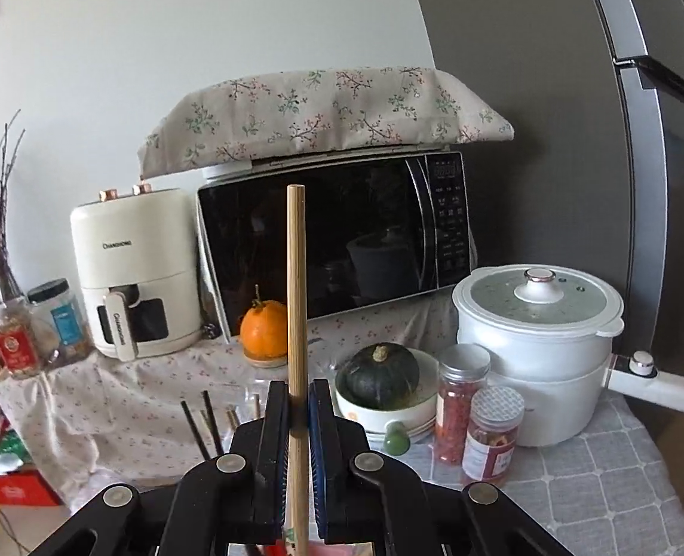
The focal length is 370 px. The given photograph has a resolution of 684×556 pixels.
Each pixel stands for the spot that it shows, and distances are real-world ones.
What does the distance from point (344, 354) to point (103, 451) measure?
0.51 meters

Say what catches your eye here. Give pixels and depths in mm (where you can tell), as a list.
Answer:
- white pot (537,337): 340 mm
- long wooden chopstick (296,289)
- dark squash (381,367): 461 mm

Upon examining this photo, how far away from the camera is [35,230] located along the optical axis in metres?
0.67

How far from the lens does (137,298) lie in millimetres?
544

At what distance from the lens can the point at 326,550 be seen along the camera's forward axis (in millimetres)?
223

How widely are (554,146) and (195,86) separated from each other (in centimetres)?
77.2

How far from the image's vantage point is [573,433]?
0.38 metres

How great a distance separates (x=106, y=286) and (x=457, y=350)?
21.49 inches

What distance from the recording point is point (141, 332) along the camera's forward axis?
0.56 metres

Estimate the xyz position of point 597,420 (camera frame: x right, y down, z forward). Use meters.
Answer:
(0.371, 0.192, 0.402)

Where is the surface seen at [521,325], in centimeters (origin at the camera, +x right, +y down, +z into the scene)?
(19.2, 4.8, 35.7)

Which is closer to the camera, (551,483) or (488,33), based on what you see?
(551,483)

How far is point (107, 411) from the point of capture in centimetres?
54.2

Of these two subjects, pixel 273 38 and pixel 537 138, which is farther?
pixel 273 38

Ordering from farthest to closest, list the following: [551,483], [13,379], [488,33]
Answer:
1. [488,33]
2. [13,379]
3. [551,483]

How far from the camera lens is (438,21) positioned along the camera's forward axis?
0.76m

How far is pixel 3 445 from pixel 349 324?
0.82 meters

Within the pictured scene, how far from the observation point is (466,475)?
36.0 cm
